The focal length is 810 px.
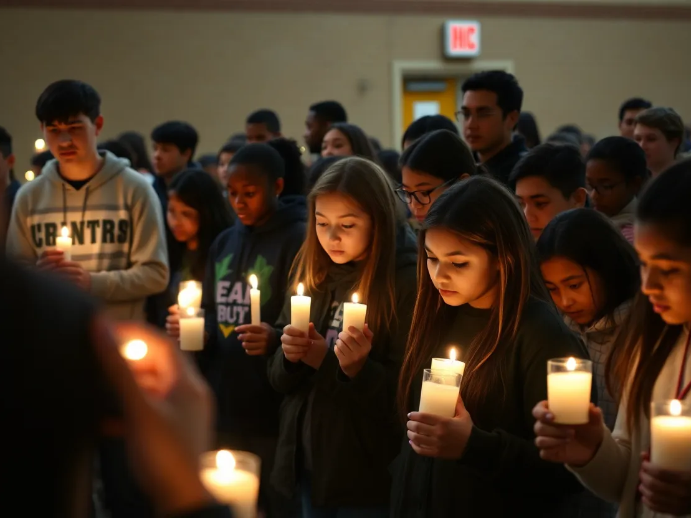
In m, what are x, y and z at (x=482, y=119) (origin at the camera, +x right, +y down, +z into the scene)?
(0.69, -0.70, 4.10)

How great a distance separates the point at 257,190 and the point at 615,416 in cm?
175

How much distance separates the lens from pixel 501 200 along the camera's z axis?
83.3 inches

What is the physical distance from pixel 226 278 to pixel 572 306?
1.51 metres

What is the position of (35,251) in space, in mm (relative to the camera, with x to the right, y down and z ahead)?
(-1340, -31, 3529)

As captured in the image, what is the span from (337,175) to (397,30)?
8.34 meters

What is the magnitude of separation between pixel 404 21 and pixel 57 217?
7.89m

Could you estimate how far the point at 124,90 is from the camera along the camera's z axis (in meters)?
9.85

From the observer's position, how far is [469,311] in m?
2.17

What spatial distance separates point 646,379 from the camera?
65.9 inches

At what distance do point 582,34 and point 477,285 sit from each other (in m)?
9.92

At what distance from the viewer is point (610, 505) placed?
2.28 m

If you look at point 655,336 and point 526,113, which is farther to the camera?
point 526,113

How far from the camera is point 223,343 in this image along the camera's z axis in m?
3.29

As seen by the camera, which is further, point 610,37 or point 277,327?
point 610,37

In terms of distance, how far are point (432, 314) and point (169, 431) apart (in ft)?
4.75

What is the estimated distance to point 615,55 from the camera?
1118cm

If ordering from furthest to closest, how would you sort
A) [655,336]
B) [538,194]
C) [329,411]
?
1. [538,194]
2. [329,411]
3. [655,336]

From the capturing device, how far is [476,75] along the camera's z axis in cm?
427

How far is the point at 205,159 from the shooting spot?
7.14 metres

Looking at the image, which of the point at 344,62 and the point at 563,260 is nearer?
the point at 563,260

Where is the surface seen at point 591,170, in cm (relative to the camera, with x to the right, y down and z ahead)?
(109, -39, 359)

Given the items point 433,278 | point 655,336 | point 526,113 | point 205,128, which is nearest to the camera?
point 655,336
